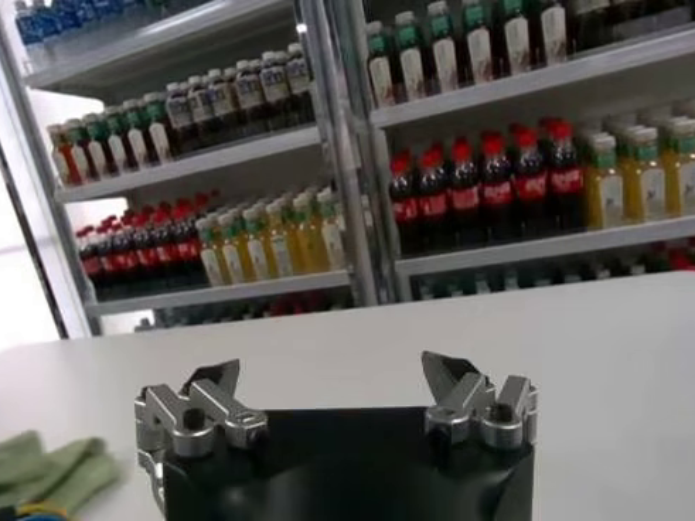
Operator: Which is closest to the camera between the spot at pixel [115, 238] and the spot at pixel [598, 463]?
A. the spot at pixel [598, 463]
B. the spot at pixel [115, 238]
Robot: A. the spot at pixel [598, 463]
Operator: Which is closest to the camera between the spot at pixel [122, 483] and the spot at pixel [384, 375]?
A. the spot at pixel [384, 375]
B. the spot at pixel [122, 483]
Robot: B. the spot at pixel [122, 483]
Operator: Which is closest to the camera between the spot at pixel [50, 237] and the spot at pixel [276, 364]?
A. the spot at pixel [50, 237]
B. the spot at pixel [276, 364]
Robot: B. the spot at pixel [276, 364]
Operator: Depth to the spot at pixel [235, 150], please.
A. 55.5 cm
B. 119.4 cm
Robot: B. 119.4 cm
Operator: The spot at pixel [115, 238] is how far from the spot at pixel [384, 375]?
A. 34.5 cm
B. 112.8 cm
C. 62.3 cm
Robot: B. 112.8 cm
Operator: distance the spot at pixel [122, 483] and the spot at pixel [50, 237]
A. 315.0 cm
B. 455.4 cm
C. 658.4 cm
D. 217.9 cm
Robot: D. 217.9 cm
